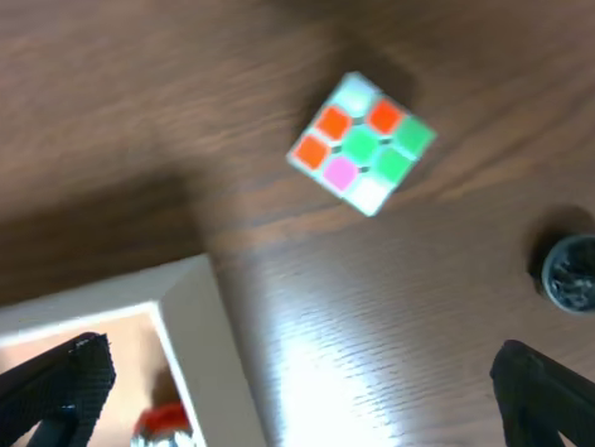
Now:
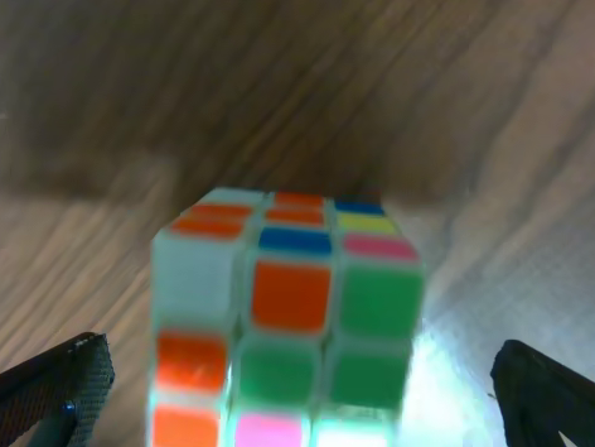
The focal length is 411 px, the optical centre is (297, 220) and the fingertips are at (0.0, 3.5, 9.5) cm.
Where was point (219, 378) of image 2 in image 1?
[339, 135]
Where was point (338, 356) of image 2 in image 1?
[386, 149]
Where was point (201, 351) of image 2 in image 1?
[339, 119]
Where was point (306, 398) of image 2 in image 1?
[365, 161]
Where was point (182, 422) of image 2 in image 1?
[315, 146]
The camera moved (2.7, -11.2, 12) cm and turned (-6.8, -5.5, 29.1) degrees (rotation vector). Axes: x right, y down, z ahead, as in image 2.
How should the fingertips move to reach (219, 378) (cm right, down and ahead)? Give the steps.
In image 1: (339, 135)
Lens distortion: small
Corrected for the turn = (339, 135) rotated by (6.8, 5.5, -29.1) degrees = (318, 63)
Parallax in y = 63 - 378 = -315 px
Pixels from centre = 63 - 220 = -157 px
Depth = (focal length * move down - pixels from centre * move ahead) / parallax = (411 * (-11.2) - (-157) * 12) / (-315) = (-4603.2 - (-1884)) / (-315) = -2719.2 / (-315) = 8.6 cm
Right of the camera = (x - centre x) * depth / focal length = (219 - 297) * 8.6 / 411 = -1.6 cm
Down from the camera = (y - centre y) * depth / focal length = (378 - 220) * 8.6 / 411 = 3.3 cm
From the fingertips = (right, down, depth) - fingertips = (-1.6, 3.3, 8.6) - (0.0, 3.5, 9.5) = (-1.6, -0.2, -0.9) cm
Between the fingers? yes
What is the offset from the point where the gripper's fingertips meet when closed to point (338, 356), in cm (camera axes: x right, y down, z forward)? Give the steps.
In image 1: (386, 149)
Lens distortion: small
Corrected for the turn = (386, 149) rotated by (6.8, 5.5, -29.1) degrees = (369, 51)
Parallax in y = 51 - 356 = -305 px
Pixels from centre = 51 - 220 = -169 px
Depth = (focal length * move down - pixels from centre * move ahead) / parallax = (411 * (-11.2) - (-169) * 12) / (-305) = (-4603.2 - (-2028)) / (-305) = -2575.2 / (-305) = 8.4 cm
Right of the camera = (x - centre x) * depth / focal length = (338 - 297) * 8.4 / 411 = 0.8 cm
Down from the camera = (y - centre y) * depth / focal length = (356 - 220) * 8.4 / 411 = 2.8 cm
From the fingertips = (right, down, depth) - fingertips = (0.8, 2.8, 8.4) - (0.0, 3.5, 9.5) = (0.8, -0.7, -1.1) cm
Between the fingers? maybe
